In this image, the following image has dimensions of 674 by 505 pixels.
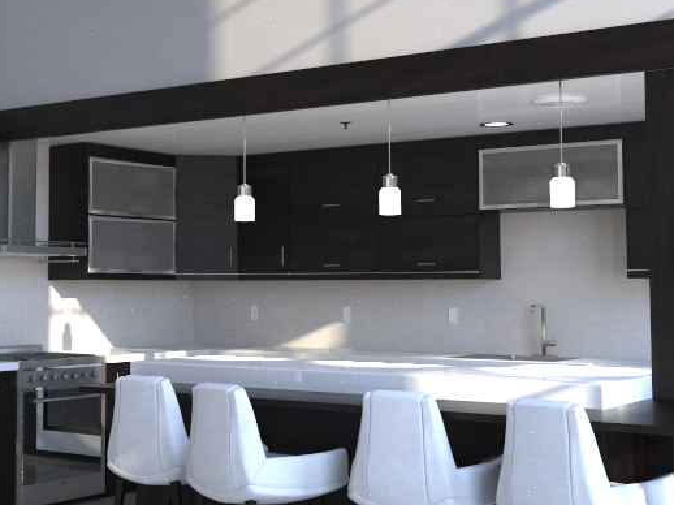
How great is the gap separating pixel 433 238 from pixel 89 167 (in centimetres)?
231

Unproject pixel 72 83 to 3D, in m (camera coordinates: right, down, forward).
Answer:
(-1.53, -0.98, 6.56)

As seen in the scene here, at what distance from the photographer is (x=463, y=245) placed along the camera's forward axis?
24.4 ft

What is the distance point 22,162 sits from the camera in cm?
708

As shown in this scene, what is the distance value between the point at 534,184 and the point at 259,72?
214 cm

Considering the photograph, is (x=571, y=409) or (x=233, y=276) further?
(x=233, y=276)

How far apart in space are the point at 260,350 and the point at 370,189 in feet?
4.35

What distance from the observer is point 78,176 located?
24.7 ft

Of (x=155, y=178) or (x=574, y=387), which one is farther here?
(x=155, y=178)

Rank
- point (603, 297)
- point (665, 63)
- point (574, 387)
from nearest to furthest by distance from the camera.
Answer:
point (574, 387)
point (665, 63)
point (603, 297)

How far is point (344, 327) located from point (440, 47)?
3.32 m

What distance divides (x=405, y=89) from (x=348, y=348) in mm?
3208

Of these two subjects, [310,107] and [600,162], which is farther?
[600,162]

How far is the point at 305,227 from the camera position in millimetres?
8073

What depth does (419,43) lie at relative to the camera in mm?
5392

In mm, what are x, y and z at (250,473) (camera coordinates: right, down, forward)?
(-323, 819, 4306)

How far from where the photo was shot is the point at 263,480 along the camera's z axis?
14.2 ft

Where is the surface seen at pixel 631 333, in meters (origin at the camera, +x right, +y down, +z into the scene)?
(1.77, 0.49, 7.22)

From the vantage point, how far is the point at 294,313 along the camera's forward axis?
8.50 meters

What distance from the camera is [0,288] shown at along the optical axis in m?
7.29

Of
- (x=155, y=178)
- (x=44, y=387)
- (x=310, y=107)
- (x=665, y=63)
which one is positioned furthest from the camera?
(x=155, y=178)

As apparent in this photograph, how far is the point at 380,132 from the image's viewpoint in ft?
23.7

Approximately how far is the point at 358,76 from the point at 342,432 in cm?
172
